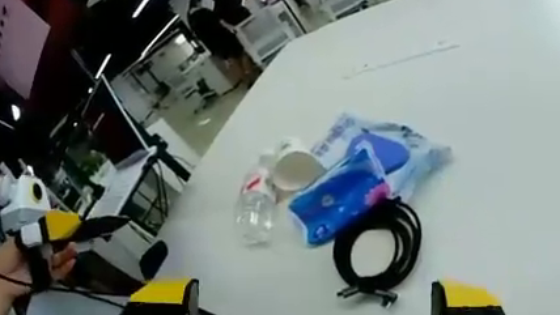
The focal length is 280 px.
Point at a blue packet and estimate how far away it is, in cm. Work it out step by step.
Pixel: (361, 174)
Opposite edges: (302, 226), (382, 164)
Span in the image = sqrt((382 - 302)^2 + (226 - 164)^2) = 101 px
True span ≈ 13.8 cm
Distance = focal length * true span / span in the image = 280 * 13.8 / 101 = 38.3 cm
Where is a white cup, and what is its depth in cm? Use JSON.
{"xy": [296, 165], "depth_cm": 43.5}
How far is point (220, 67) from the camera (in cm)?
392.3
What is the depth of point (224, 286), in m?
0.388
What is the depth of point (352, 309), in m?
0.268
